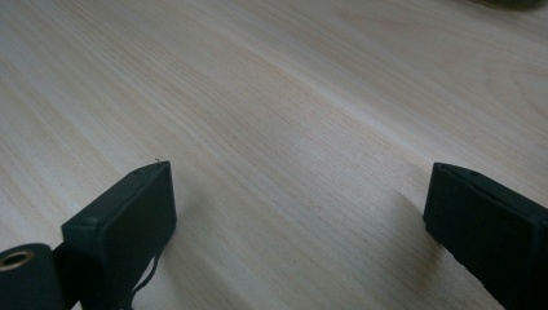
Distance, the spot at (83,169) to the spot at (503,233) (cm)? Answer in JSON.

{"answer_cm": 13.6}

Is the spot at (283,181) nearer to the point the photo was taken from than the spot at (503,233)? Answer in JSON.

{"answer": false}

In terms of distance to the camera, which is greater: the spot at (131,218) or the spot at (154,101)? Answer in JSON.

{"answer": "spot at (154,101)"}

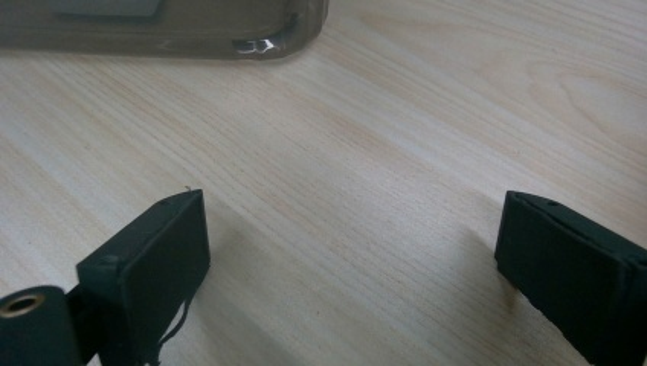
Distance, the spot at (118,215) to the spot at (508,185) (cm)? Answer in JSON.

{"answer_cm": 13.1}

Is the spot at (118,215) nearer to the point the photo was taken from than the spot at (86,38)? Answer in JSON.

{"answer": true}

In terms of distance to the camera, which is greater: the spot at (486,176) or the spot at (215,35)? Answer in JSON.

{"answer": "spot at (215,35)"}

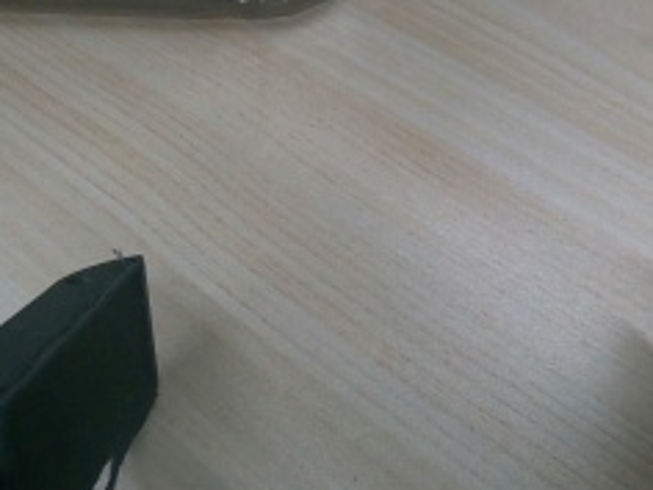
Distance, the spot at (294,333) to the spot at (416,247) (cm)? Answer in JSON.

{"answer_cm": 2.8}

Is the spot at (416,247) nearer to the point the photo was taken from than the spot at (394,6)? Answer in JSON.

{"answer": true}

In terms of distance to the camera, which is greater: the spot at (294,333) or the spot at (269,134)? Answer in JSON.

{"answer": "spot at (269,134)"}

